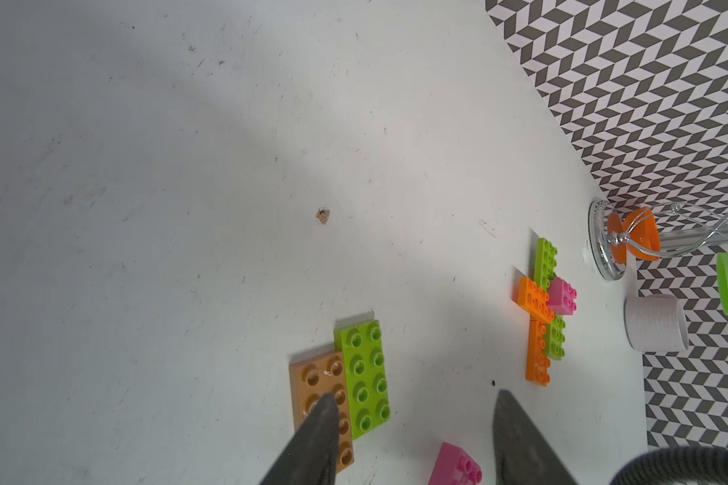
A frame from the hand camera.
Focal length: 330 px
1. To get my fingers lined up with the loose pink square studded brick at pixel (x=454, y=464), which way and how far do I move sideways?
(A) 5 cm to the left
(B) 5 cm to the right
B
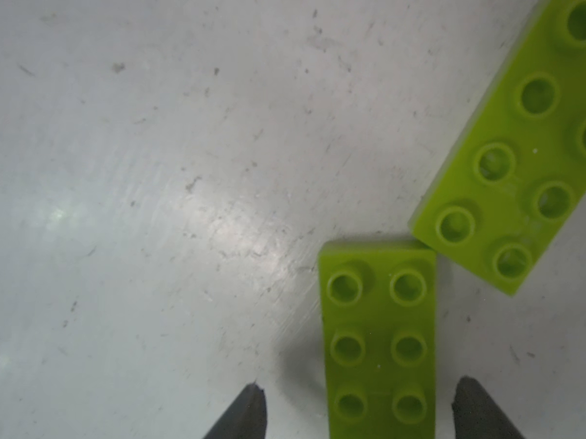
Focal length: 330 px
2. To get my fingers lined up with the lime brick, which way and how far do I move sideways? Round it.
1 cm to the right
